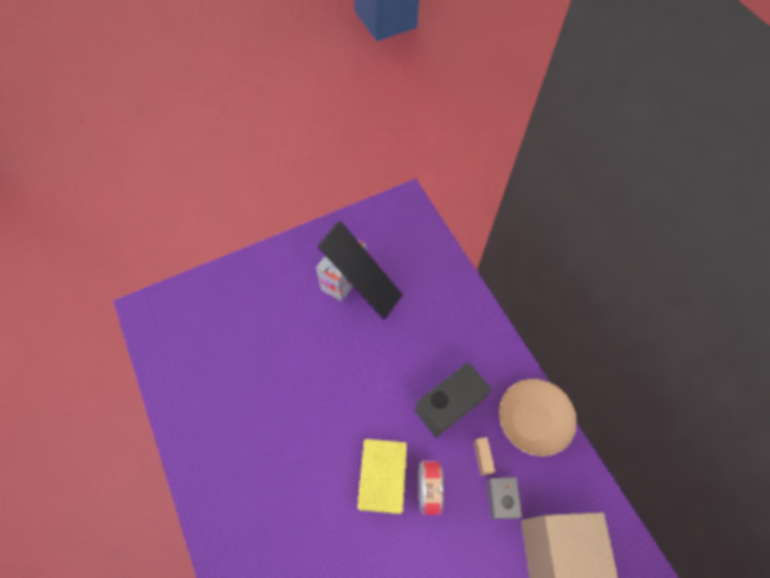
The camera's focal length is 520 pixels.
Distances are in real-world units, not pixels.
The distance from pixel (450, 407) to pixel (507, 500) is 184 mm.
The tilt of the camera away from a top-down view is 26 degrees.
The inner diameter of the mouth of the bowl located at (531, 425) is 135 mm.
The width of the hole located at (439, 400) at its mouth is 32 mm.
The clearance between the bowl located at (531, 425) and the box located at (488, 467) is 33 mm.
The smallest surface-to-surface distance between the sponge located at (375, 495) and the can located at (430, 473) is 25 mm.
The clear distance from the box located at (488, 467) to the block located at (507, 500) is 10 mm.
